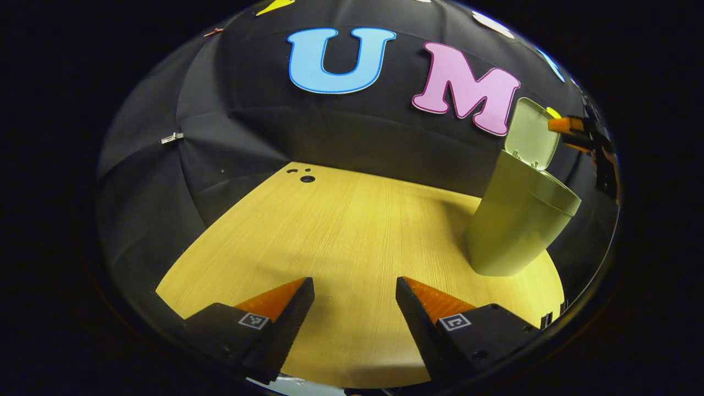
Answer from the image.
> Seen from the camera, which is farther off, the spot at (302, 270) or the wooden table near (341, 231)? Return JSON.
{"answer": "wooden table near (341, 231)"}
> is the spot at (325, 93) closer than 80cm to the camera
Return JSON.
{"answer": true}
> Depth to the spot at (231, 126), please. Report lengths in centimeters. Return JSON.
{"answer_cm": 52}
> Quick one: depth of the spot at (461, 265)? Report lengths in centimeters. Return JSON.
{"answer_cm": 34}
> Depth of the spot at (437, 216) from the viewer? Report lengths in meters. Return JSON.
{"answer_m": 0.52}
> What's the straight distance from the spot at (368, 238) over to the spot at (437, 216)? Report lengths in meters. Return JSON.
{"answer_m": 0.26}
